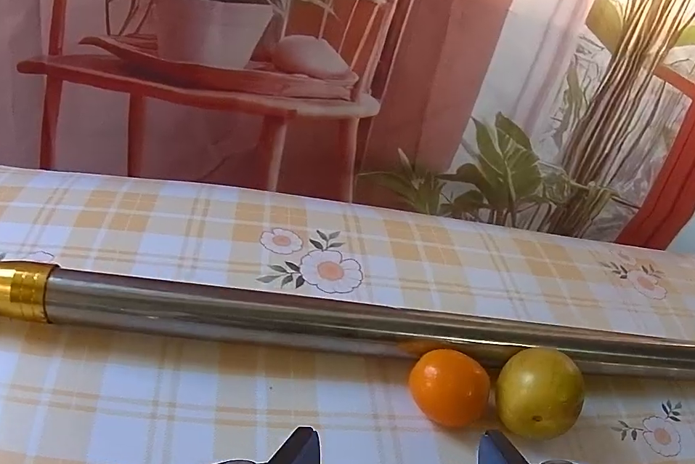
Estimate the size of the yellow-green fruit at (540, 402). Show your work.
Physical size ≈ 4.6 cm
Edge pixels: (540, 348), (540, 438)
Size in the image = 438 − 348 = 90 px
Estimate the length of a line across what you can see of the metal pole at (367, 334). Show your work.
Physical size ≈ 2.5 cm
Edge pixels: (365, 354), (371, 304)
Size in the image = √((371 − 365)² + (354 − 304)²) = 50 px
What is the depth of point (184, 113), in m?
0.602
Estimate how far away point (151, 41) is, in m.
0.532
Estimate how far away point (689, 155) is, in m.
0.668
